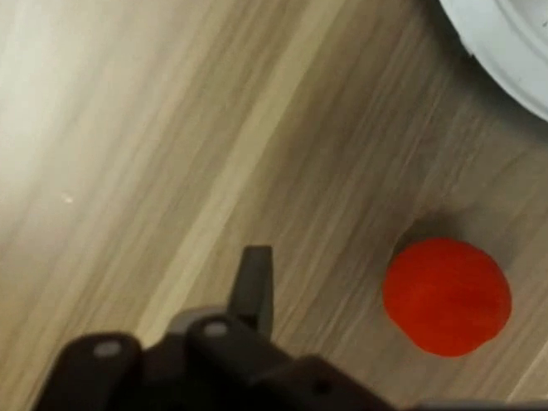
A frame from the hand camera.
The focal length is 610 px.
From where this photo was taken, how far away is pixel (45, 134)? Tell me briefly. 22.0 cm.
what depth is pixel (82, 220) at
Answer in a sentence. Its depth is about 23.2 cm.
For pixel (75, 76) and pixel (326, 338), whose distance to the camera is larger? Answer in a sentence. Pixel (326, 338) is deeper.
